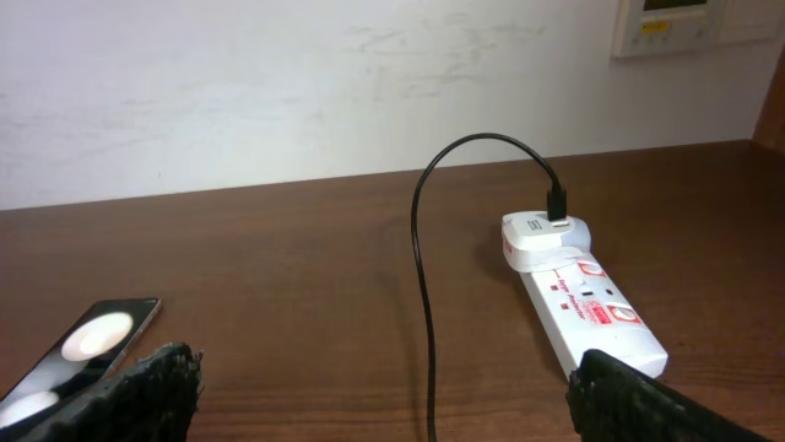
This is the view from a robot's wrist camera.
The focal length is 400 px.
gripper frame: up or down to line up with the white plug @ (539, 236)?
down
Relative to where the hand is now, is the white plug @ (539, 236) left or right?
right
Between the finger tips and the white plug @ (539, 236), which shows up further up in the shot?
The white plug @ (539, 236).
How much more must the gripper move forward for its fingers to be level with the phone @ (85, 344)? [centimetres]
19.6
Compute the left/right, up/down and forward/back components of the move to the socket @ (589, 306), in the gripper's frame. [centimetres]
right by 15.2, then down by 11.4, then forward by 17.7
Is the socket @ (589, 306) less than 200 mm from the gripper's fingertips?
No.
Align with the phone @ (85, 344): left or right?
left
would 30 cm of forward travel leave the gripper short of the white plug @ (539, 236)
No.
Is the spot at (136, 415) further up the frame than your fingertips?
No.
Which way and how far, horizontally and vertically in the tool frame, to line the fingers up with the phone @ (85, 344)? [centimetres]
left by 26.8, then down by 17.1
